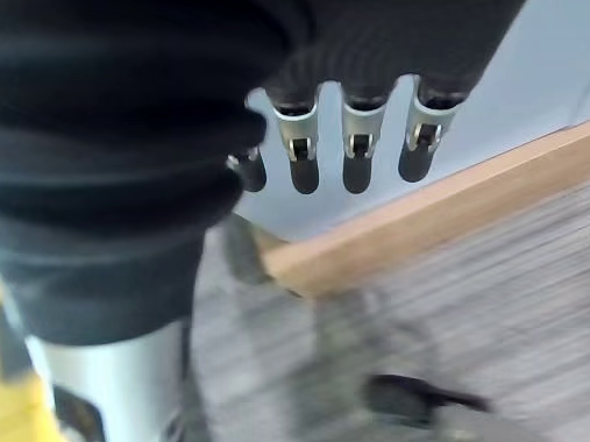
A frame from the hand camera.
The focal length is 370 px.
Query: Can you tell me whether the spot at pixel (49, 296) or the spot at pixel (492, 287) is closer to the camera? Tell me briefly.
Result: It looks like the spot at pixel (49, 296) is nearer.
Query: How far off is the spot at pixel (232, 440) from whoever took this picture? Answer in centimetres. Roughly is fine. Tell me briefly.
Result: Estimated at 58 cm.
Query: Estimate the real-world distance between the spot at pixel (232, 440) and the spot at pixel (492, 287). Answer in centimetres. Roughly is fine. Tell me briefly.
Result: Roughly 49 cm in a straight line.
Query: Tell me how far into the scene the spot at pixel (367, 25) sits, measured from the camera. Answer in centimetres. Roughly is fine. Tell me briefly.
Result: The depth is 8 cm.
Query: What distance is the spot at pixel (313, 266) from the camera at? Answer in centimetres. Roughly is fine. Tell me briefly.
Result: It's about 53 cm away.
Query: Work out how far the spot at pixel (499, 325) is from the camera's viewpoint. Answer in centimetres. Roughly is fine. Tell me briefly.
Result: I'd say 54 cm.
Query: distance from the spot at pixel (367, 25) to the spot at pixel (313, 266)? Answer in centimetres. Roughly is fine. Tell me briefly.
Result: It's about 47 cm.
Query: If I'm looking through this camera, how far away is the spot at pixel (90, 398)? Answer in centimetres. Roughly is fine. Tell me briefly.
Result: Estimated at 7 cm.
